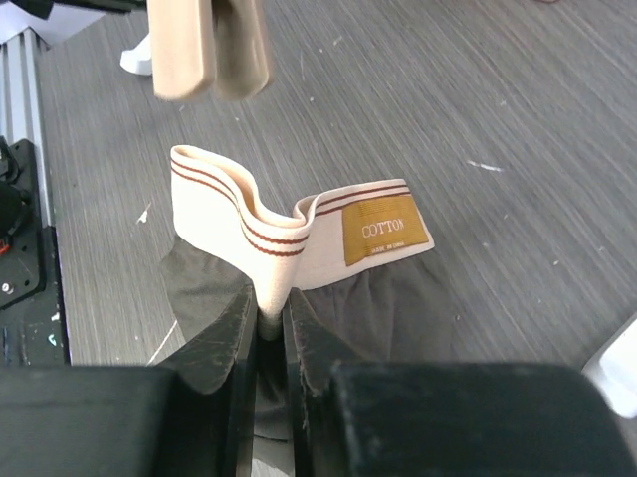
Q: Along the viewing direction, how far away is pixel (x=508, y=81)? [inches] Number only.
A: 13.7
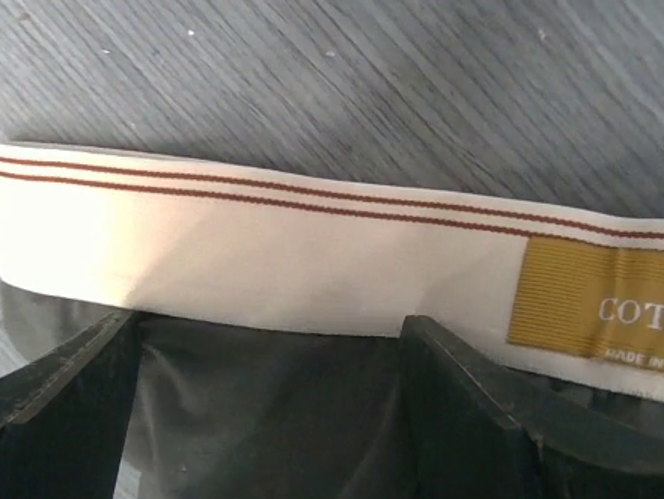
Q: Along the viewing direction, how far away is pixel (x=383, y=235)? [inches] Number only.
A: 6.0
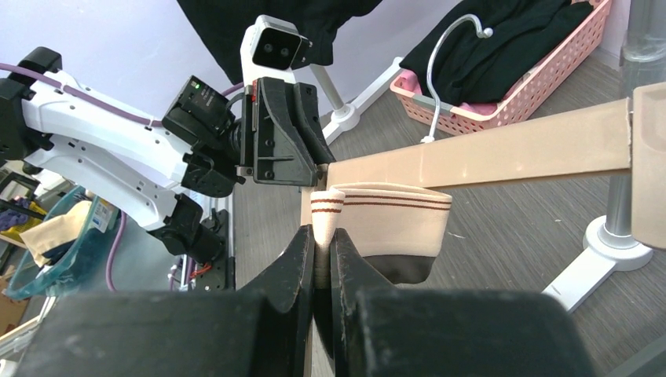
Q: Along the viewing direction, how far away is pixel (x=265, y=127)? [inches] Number only.
A: 12.6
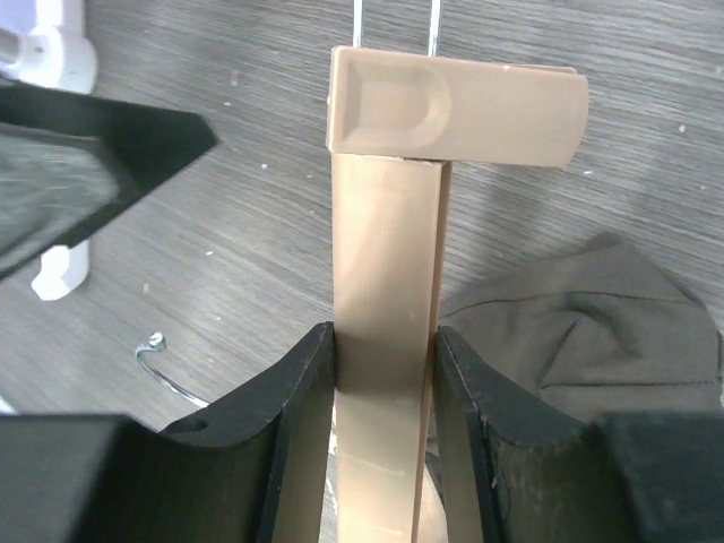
Q: Along the viewing direction, how far away is pixel (x=235, y=327)? [inches] Number only.
A: 13.2
